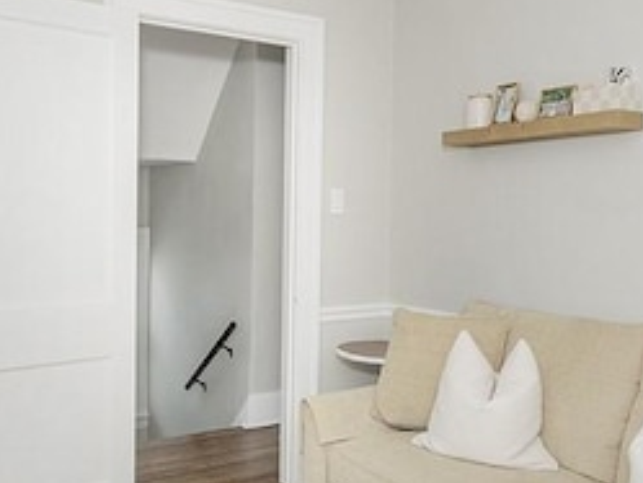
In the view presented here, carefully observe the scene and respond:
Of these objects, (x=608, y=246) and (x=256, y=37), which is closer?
(x=608, y=246)

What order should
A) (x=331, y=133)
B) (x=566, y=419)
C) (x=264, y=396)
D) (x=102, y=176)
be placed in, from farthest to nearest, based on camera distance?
(x=264, y=396), (x=331, y=133), (x=102, y=176), (x=566, y=419)

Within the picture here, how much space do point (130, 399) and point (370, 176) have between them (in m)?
1.59

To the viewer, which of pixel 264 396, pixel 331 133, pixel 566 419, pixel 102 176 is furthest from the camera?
pixel 264 396

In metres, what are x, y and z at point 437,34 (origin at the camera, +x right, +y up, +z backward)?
(0.57, 0.99, -3.77)

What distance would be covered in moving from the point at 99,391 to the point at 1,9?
1.47 m

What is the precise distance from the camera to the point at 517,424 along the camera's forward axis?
2529 millimetres

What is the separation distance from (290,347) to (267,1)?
1.62 meters

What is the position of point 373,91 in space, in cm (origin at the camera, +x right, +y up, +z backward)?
(28, 76, -403)

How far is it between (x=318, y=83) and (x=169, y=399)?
318 cm

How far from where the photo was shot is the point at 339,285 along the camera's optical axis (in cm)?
397

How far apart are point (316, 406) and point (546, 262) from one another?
43.6 inches

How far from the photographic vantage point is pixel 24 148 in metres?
3.02

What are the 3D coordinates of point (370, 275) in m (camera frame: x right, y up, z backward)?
(0.27, -0.17, -4.07)

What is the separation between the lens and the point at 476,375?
2665mm

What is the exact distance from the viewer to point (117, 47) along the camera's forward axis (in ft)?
10.6

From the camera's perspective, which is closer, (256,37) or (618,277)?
(618,277)

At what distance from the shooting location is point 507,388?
2.58m

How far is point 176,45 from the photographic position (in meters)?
4.88

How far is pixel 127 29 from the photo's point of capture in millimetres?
3252

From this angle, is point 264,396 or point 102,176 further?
point 264,396

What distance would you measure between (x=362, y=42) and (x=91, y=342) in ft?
6.39

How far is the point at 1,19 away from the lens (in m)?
2.94
